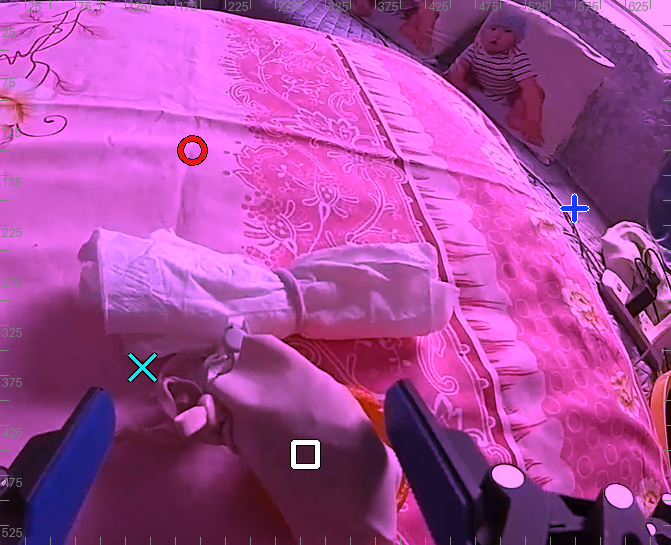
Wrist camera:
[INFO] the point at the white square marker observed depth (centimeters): 11.1
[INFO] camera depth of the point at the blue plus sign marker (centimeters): 88.4
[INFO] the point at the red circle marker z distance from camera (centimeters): 24.3
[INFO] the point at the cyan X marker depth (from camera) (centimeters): 15.5
